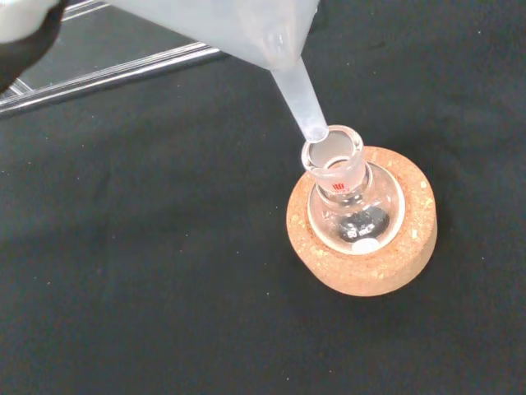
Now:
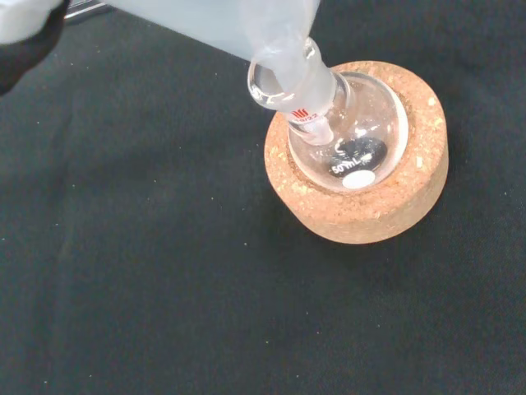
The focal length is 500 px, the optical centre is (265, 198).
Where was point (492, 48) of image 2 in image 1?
[472, 135]
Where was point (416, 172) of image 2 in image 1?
[411, 242]
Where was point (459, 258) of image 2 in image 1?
[446, 311]
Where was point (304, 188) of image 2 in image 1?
[320, 251]
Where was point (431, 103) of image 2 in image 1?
[423, 185]
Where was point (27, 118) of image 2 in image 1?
[68, 174]
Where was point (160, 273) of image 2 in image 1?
[193, 317]
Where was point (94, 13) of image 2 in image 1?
[129, 81]
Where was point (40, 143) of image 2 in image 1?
[81, 197]
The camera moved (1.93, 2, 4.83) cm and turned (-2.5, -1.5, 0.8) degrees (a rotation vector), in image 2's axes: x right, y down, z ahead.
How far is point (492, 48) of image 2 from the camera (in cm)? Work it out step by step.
Match in image 1: (472, 135)
Lens distortion: small
Corrected for the turn = (472, 135) rotated by (2.5, 1.5, -0.8) degrees = (488, 109)
Disparity in y = 109 - 48 = 61 px
Pixels from centre = 109 - 198 = -89 px
Depth = (focal length * move down - pixels from centre * move ahead) / disparity = (500 * 2 - (-89) * 4.83) / 61 = (1000 - (-429.87)) / 61 = 1429.87 / 61 = 23.4 cm
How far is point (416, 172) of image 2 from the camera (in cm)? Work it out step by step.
Match in image 1: (411, 242)
Lens distortion: small
Corrected for the turn = (411, 242) rotated by (2.5, 1.5, -0.8) degrees = (425, 218)
Disparity in y = 218 - 172 = 46 px
Pixels from centre = 218 - 198 = 20 px
Depth = (focal length * move down - pixels from centre * move ahead) / disparity = (500 * 2 - 20 * 4.83) / 46 = (1000 - 96.6) / 46 = 903.4 / 46 = 19.6 cm
